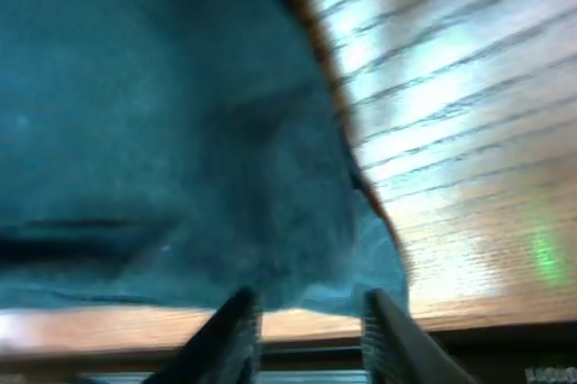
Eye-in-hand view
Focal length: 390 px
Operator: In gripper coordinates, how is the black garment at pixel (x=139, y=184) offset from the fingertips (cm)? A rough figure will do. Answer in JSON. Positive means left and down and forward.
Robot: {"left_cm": 5, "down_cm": -2, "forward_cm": 3}
